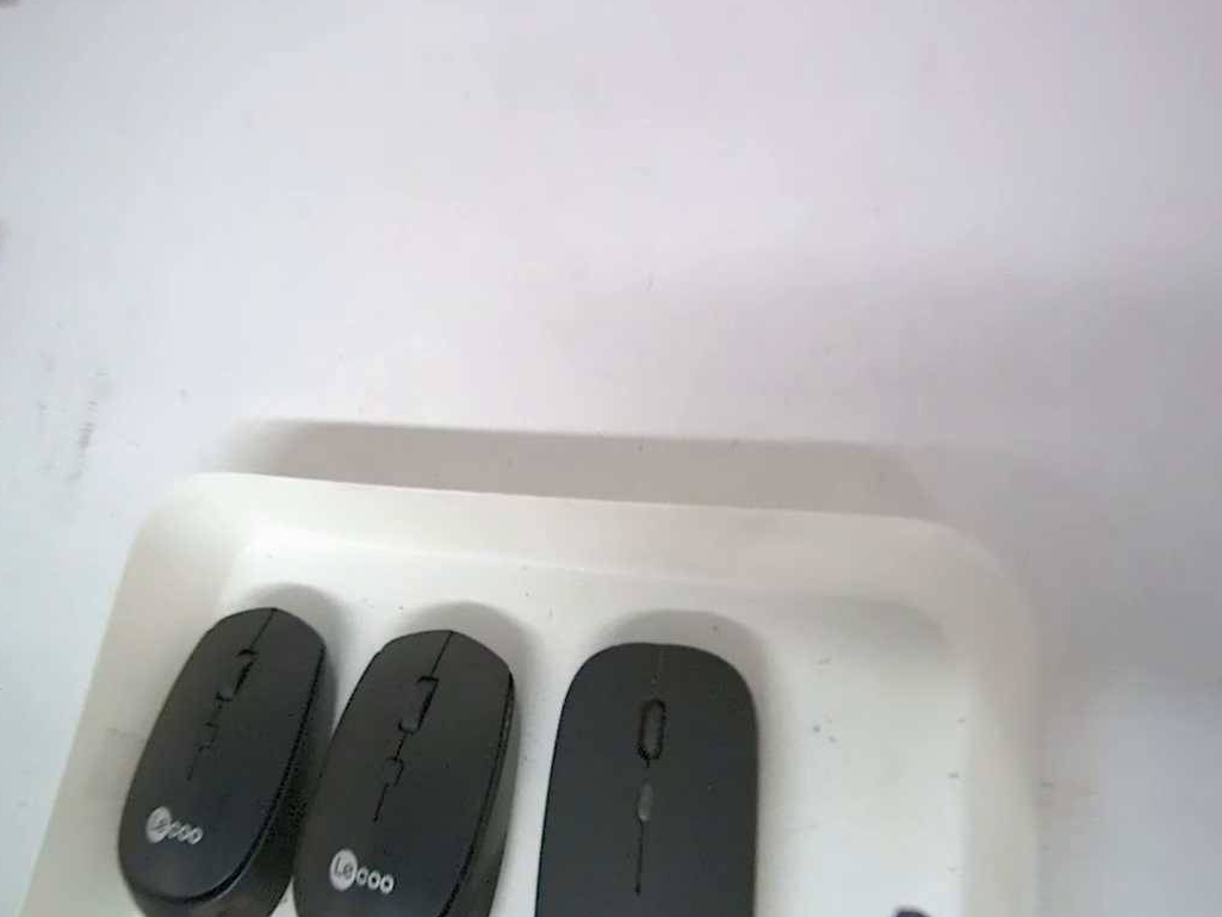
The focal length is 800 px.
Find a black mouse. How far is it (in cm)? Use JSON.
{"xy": [651, 801], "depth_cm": 21.8}
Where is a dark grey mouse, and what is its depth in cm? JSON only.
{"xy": [215, 801], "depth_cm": 24.5}
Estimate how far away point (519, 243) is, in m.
0.317
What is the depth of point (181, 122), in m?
0.402
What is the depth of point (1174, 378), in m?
0.232
